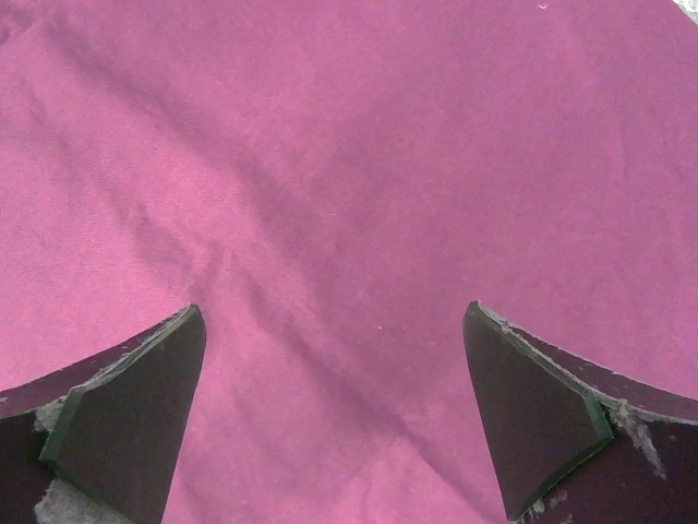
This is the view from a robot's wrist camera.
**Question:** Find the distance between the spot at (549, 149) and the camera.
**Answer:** Roughly 284 millimeters.

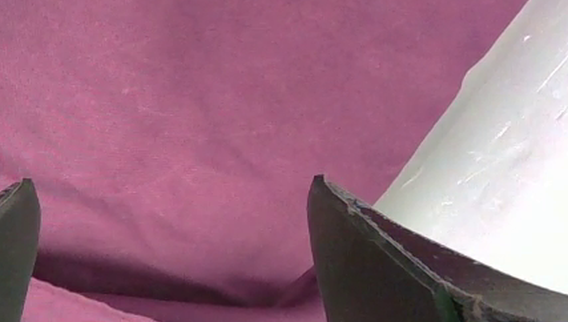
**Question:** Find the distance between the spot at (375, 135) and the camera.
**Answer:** Roughly 296 millimeters.

